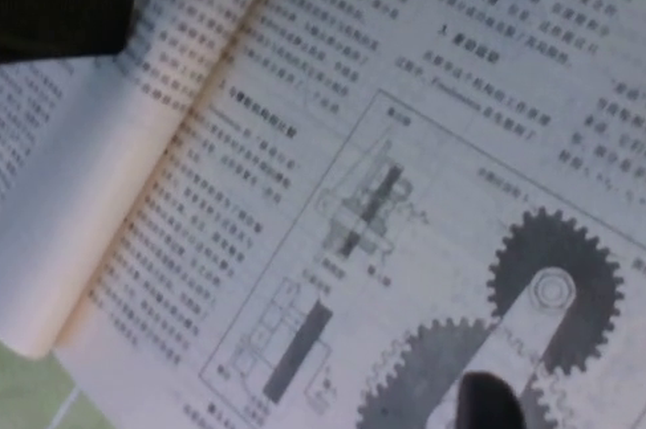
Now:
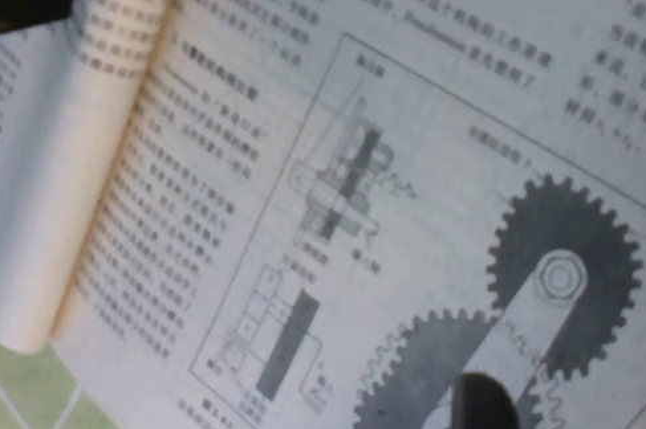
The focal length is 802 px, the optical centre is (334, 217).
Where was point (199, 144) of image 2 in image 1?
[236, 172]
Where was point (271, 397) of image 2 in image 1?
[276, 400]
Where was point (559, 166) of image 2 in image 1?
[551, 201]
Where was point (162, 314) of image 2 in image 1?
[179, 322]
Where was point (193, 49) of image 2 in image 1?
[240, 94]
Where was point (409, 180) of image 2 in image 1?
[423, 209]
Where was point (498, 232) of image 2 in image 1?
[498, 253]
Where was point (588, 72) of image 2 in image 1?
[578, 130]
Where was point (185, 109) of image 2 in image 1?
[225, 142]
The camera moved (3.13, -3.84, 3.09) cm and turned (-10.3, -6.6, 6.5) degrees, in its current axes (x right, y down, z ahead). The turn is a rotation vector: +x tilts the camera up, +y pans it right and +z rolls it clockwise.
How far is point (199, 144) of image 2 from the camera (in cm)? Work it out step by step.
Match in image 1: (236, 172)
Lens distortion: small
Corrected for the turn = (236, 172) rotated by (10.3, 6.6, -6.5) degrees = (315, 32)
Disparity in x = 315 − 199 = 116 px
Pixels from centre = 315 − 334 = -19 px
Depth = (focal length × move right − pixels from centre × move ahead) ÷ disparity = (802 × 3.13 − (-19) × 3.09) ÷ 116 = (2510.26 − (-58.71)) ÷ 116 = 2568.97 ÷ 116 = 22.1 cm
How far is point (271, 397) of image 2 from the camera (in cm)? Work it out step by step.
Match in image 1: (276, 400)
Lens distortion: small
Corrected for the turn = (276, 400) rotated by (10.3, 6.6, -6.5) degrees = (381, 253)
Disparity in y = 253 − 397 = -144 px
Pixels from centre = 253 − 217 = 36 px
Depth = (focal length × move down − pixels from centre × move ahead) ÷ disparity = (802 × (-3.84) − 36 × 3.09) ÷ (-144) = (-3079.68 − 111.24) ÷ (-144) = -3190.92 ÷ (-144) = 22.2 cm
